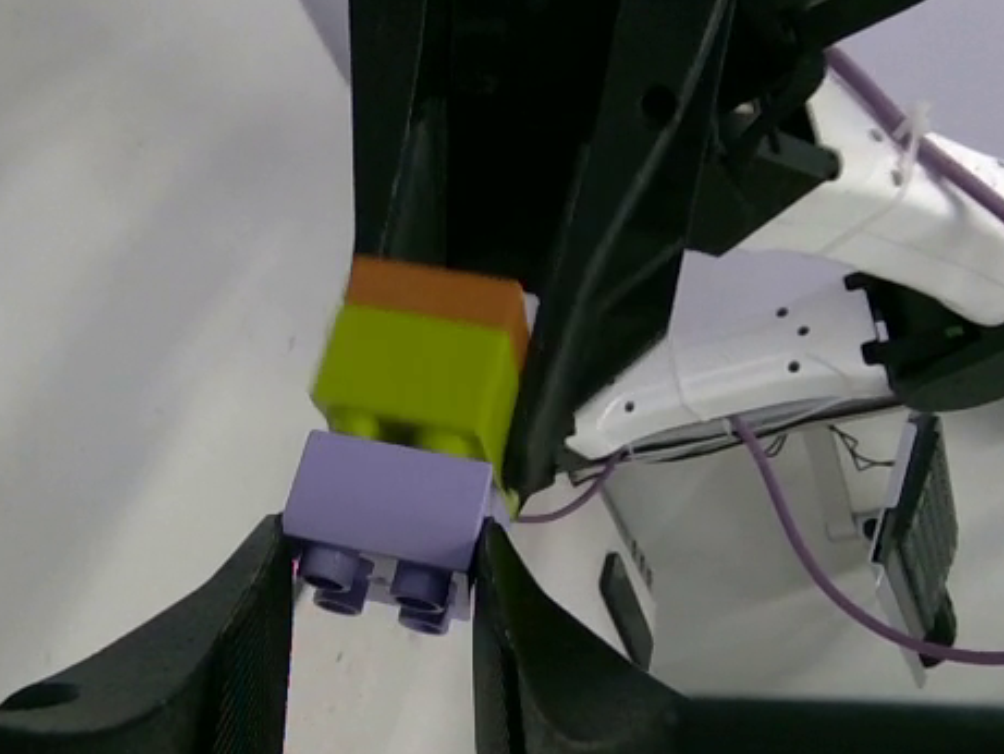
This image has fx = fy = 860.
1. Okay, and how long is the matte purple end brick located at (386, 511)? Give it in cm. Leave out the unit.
3.1
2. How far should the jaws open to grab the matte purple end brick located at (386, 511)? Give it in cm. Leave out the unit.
1.8
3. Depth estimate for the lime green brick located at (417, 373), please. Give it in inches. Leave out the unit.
5.9
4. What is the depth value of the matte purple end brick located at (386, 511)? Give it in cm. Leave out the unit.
13.8
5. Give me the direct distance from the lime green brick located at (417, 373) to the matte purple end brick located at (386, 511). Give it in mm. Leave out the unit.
26
